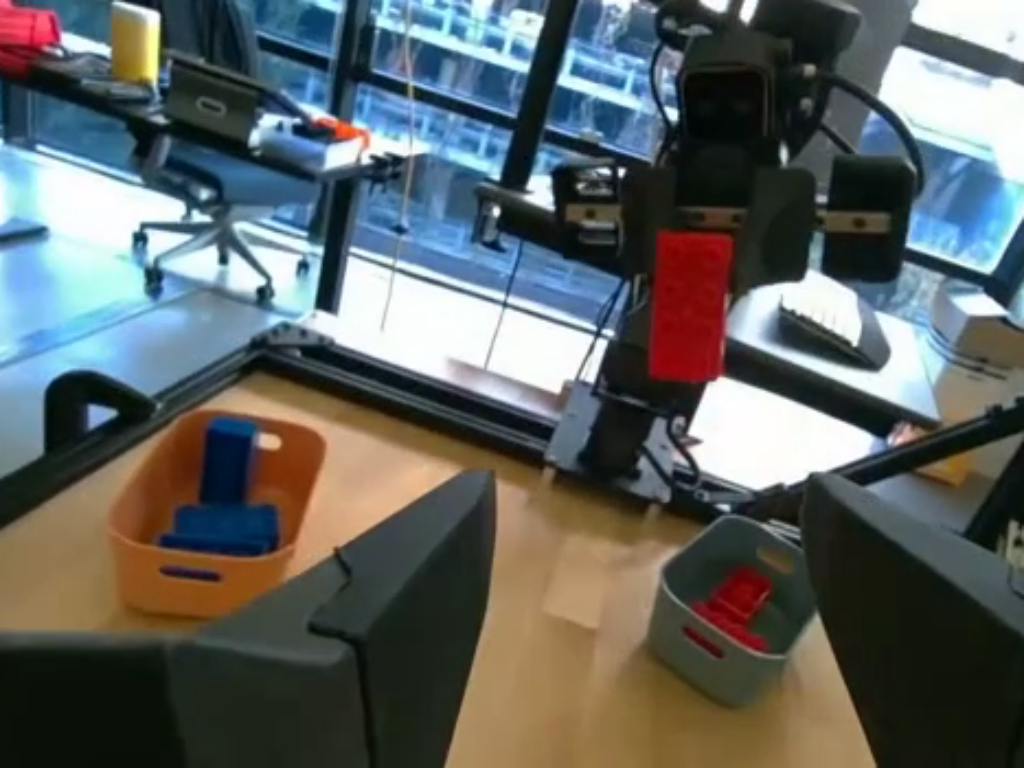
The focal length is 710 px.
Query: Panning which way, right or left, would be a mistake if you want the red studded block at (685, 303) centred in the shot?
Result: left
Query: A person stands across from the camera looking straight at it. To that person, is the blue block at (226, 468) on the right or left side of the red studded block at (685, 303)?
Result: right
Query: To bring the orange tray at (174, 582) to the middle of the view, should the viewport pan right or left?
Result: left
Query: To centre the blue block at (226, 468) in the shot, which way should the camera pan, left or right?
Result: left
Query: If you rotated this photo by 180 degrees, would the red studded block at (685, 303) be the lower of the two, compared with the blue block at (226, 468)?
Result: yes
